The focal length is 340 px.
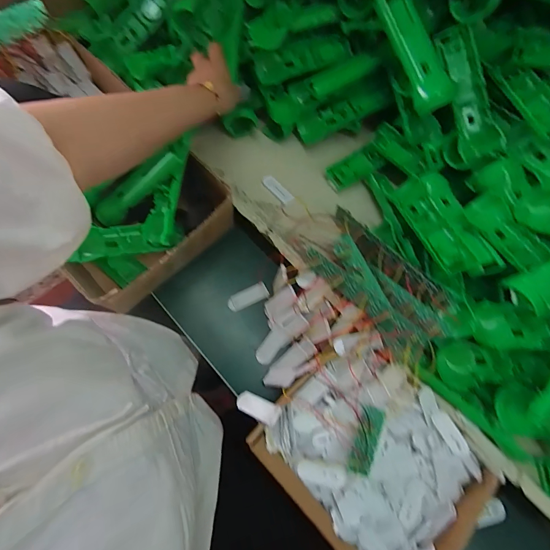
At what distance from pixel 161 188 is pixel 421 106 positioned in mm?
339

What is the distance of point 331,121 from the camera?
1.719ft

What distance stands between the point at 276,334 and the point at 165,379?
0.163 m

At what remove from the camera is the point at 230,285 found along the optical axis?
0.499 m

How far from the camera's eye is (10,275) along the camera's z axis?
0.238 meters

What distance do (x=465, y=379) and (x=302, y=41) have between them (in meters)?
0.493

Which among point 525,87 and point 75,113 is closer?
point 75,113

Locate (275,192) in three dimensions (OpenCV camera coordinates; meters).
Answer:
(0.001, -0.126, 0.514)

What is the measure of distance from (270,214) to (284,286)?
120 mm

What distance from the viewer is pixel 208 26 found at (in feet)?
1.522

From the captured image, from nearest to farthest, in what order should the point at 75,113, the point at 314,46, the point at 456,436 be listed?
the point at 75,113 → the point at 456,436 → the point at 314,46

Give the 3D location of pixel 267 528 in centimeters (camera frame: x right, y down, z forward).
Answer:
(-1.2, 34.8, 48.3)

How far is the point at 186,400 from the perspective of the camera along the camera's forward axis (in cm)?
44.9

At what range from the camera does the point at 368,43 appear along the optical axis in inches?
18.94

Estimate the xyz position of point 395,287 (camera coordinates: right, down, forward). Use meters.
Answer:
(0.145, 0.015, 0.418)

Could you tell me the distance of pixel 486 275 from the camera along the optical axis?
0.409 meters

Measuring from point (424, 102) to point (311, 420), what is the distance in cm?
39.8

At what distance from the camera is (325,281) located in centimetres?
43.5

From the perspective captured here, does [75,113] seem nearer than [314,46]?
Yes

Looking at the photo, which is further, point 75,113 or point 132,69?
point 132,69

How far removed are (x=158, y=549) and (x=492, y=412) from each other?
1.191 feet

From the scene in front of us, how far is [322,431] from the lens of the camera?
38.6 centimetres

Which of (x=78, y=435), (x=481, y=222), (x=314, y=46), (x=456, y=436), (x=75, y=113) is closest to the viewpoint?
(x=78, y=435)
